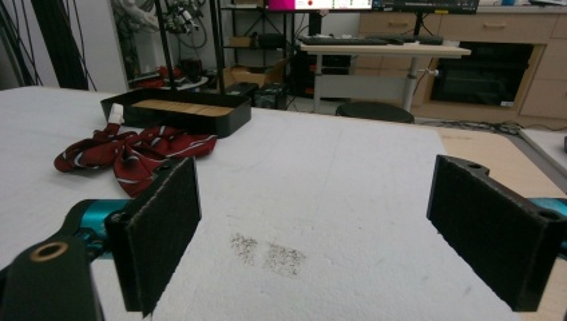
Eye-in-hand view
Q: Report the depth value at the point at (542, 150).
A: 1.81 m.
Q: What distance separates the point at (440, 71) from the camera?
A: 2.35 m.
Q: Which is further into the scene, the point at (340, 78) or the point at (80, 142)?
A: The point at (340, 78).
Q: Ranking the point at (203, 59) and the point at (488, 16) by distance from the camera, which comes out farther?
A: The point at (203, 59).
Q: Say the depth of the point at (106, 155).
A: 0.29 m.
Q: Let me check the distance from the point at (106, 155) to the point at (488, 16).
A: 2.68 m.
Q: I'd like to know the distance between the point at (203, 59) and the point at (80, 142).
A: 3.32 m.
